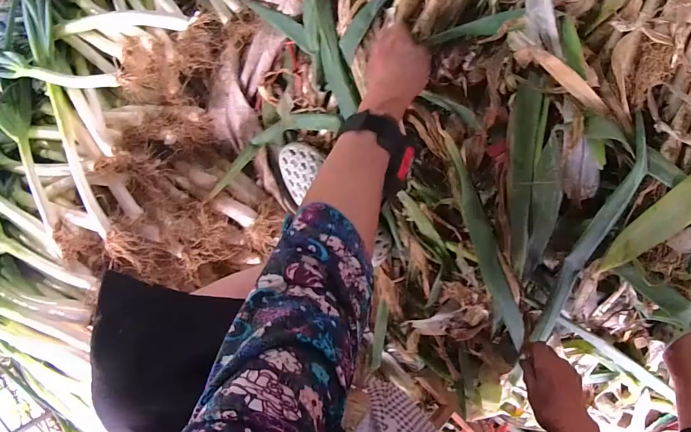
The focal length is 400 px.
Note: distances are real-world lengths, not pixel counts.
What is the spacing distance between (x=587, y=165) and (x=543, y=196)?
2.63 inches

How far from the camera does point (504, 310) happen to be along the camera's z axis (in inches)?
20.50

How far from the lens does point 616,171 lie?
40.4 cm

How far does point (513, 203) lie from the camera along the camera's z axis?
1.520 feet

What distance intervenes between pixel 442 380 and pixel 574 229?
34.4 centimetres

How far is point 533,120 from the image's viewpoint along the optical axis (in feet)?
1.393

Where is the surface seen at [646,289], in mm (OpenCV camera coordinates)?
(386, 97, 398)

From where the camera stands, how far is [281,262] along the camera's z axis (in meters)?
0.289

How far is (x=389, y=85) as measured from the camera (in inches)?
15.35

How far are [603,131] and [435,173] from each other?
265 millimetres

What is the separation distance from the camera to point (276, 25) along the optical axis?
59.8cm

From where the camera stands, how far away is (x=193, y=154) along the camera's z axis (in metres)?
0.658

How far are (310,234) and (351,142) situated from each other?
109 mm

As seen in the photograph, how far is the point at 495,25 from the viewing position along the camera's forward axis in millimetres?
418

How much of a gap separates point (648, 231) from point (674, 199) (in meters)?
0.056

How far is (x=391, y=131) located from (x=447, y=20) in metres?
0.230

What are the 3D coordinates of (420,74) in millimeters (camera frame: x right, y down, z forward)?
(81, -165, 431)

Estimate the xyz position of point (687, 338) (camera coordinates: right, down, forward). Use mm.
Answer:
(516, 194, 418)
